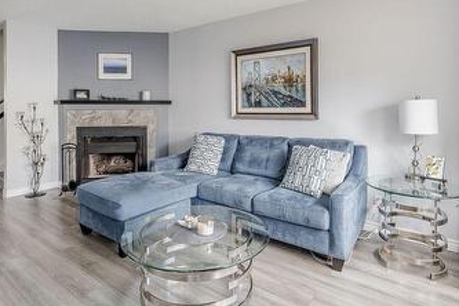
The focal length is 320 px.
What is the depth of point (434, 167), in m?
2.62
